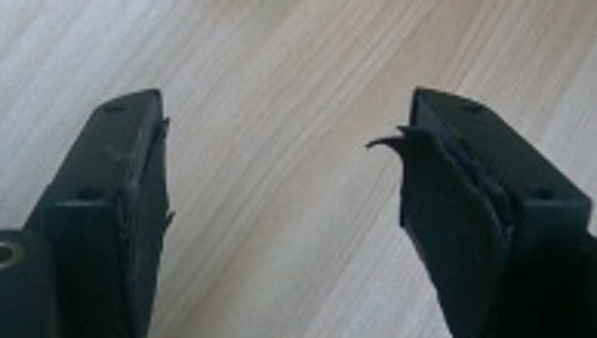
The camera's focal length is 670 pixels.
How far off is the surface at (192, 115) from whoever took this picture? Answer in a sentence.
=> Measured from the camera, the surface at (192, 115) is 177 millimetres away.
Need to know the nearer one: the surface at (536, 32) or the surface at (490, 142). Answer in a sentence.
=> Depth-wise, of the surface at (536, 32) and the surface at (490, 142), the nearer is the surface at (490, 142).
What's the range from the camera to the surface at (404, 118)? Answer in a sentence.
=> The camera sees the surface at (404, 118) at a depth of 188 millimetres.
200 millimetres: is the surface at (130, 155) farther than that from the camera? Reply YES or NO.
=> NO
